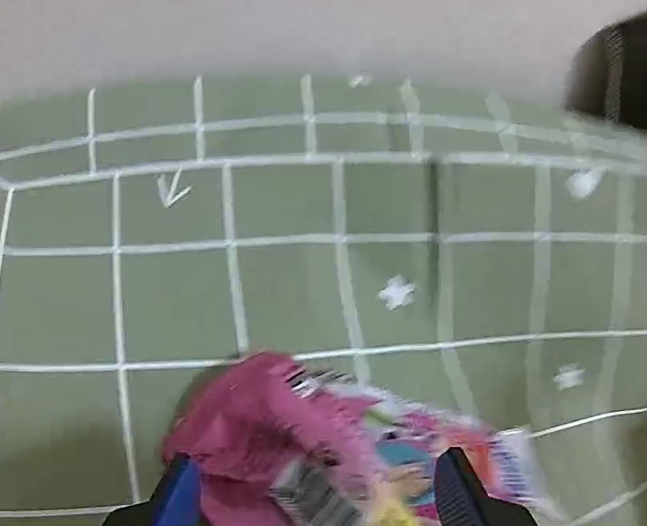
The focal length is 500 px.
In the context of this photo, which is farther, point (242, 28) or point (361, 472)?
point (242, 28)

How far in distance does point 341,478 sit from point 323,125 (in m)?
0.15

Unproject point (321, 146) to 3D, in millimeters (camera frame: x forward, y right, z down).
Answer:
(211, -1, -51)

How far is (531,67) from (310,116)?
13.3cm

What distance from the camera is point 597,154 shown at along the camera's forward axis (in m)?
0.23

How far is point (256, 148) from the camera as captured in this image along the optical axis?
0.679ft

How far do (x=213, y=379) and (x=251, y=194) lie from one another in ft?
0.26

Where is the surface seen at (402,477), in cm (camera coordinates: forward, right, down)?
(13.5, 2.4, 6.3)

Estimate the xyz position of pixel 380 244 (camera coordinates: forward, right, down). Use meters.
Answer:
(0.215, 0.025, -0.008)

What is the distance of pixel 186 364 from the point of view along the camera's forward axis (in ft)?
0.56

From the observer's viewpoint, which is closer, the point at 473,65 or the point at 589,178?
the point at 589,178

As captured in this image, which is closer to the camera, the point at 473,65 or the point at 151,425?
the point at 151,425

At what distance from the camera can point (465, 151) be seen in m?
0.21

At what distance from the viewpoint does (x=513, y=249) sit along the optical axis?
21.5 centimetres

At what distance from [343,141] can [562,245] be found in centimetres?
11.2

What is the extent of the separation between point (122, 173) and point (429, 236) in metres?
0.14

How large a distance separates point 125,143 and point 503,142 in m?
0.17

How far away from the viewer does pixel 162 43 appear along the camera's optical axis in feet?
0.63

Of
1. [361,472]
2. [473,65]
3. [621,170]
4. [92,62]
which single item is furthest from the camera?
[473,65]

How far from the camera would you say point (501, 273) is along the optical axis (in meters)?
0.22

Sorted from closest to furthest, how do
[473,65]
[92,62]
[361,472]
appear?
[361,472]
[92,62]
[473,65]

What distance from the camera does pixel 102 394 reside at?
15.0 centimetres

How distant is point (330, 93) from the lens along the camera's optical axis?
21.4 centimetres
